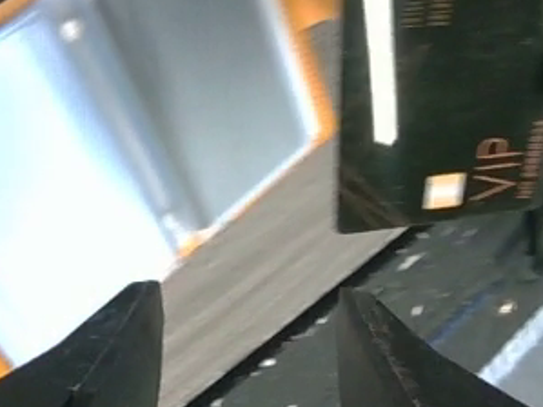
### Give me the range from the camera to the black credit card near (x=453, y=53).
16.6 centimetres

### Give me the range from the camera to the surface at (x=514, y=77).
17.2 centimetres

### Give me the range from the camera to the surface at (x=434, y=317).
39.2 centimetres

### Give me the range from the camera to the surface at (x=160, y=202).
24.7 centimetres

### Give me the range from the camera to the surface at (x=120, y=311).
12.2 centimetres

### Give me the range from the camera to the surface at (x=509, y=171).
18.7 centimetres

